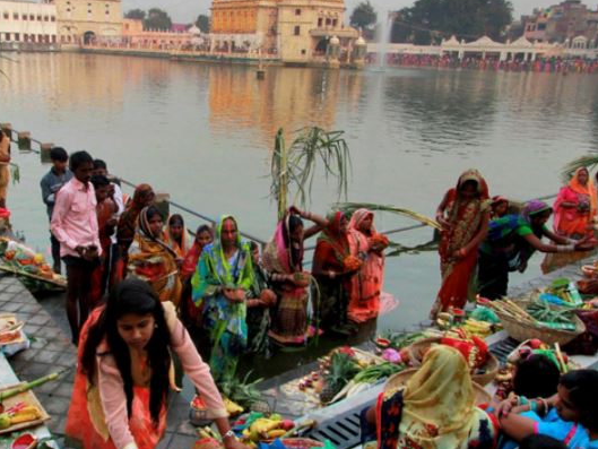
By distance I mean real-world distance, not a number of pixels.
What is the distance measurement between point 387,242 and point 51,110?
21.5 metres

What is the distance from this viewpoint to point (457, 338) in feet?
14.2

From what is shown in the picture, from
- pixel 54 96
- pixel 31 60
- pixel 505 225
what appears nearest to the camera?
pixel 505 225

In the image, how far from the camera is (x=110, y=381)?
2.38 m

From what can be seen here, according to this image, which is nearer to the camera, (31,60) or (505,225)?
(505,225)

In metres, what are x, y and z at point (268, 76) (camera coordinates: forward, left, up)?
(49.65, 2.84, 13.11)

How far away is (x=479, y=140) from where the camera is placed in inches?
819

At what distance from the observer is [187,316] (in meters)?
5.22

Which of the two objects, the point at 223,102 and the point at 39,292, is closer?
the point at 39,292

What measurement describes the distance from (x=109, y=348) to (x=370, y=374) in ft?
7.89

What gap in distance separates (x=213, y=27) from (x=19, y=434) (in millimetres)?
74042

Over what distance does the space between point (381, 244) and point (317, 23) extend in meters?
61.9

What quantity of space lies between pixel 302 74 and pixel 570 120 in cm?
2980

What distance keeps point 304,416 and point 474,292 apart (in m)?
2.70

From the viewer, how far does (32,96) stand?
27161mm

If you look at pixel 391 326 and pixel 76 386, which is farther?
pixel 391 326

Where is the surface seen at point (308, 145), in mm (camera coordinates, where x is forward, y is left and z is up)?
(5462, -67, 764)

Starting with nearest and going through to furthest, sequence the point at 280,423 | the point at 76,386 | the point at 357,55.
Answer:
the point at 76,386
the point at 280,423
the point at 357,55

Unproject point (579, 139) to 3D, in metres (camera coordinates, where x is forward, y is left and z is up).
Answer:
(22.24, -10.18, 3.16)

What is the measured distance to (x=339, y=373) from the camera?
436 cm

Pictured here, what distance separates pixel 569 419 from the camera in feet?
8.41

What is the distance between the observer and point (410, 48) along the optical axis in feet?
259

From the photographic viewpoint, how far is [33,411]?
324 centimetres
